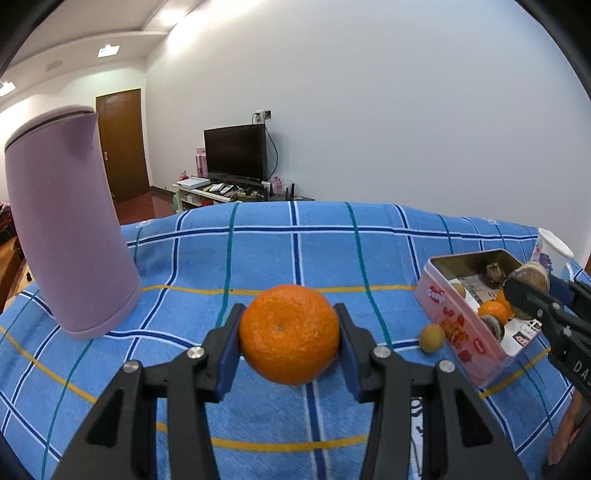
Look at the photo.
- I'm trying to tell which is farther from the camera, point column 249, row 353 or the small yellow-brown fruit.
- The small yellow-brown fruit
- Please report the distance between the lens and point column 408, row 176.
- Roughly 111.1 cm
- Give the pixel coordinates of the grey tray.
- Not in view
- Tell me how far into the scene the cloth @ column 296, row 251 sits, measured from the camera.
- Roughly 26.5 cm
- What's the straight distance from point column 383, row 196 over to point column 440, row 232?
- Roughly 108.6 cm
